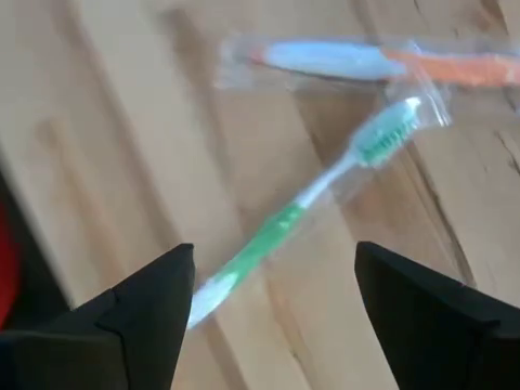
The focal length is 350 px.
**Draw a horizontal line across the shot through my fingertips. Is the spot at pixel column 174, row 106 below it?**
no

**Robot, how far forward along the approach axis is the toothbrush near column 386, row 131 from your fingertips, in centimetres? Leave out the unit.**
4.7

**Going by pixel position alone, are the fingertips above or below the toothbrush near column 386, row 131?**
below

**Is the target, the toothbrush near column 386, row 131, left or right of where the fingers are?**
right

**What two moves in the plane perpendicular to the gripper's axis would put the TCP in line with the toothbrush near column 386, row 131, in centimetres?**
4.6 right, then 2.9 up

